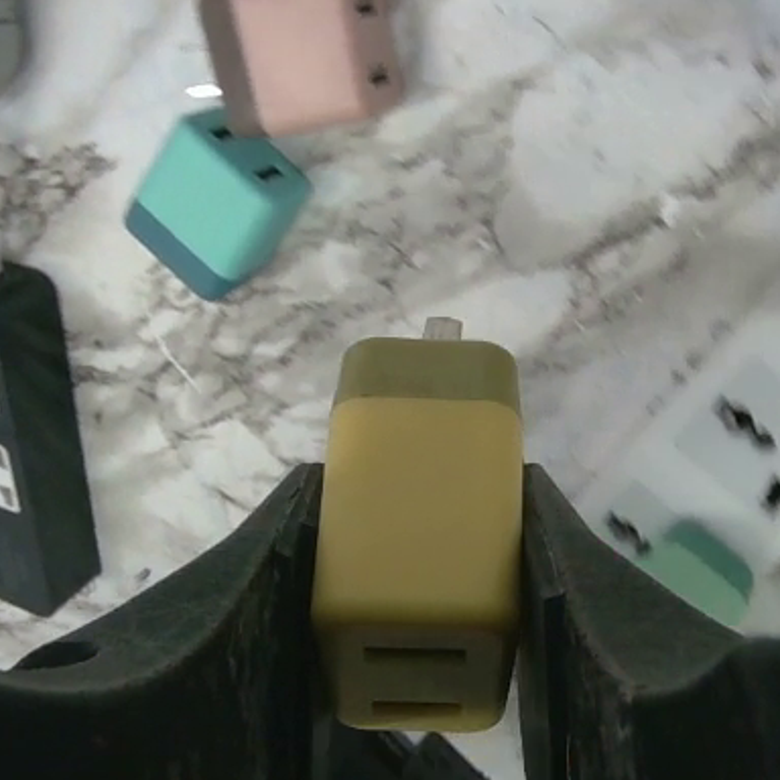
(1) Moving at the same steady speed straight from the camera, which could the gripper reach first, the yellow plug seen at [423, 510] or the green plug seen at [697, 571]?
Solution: The yellow plug
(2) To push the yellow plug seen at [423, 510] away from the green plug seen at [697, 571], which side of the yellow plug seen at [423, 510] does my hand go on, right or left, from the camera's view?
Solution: Right
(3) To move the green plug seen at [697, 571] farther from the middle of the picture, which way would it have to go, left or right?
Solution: Right
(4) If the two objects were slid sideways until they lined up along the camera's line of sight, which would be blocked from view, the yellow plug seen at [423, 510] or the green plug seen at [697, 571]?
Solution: The green plug
